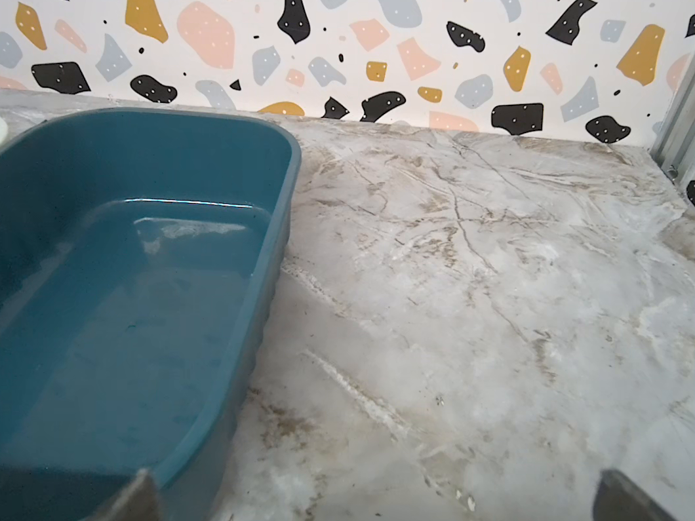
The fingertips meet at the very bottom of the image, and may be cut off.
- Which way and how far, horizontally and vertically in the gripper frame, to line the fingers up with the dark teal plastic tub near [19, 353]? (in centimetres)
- Move the gripper 18 centimetres left and 5 centimetres down.
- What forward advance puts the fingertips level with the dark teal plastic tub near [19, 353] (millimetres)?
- Looks like 107 millimetres.
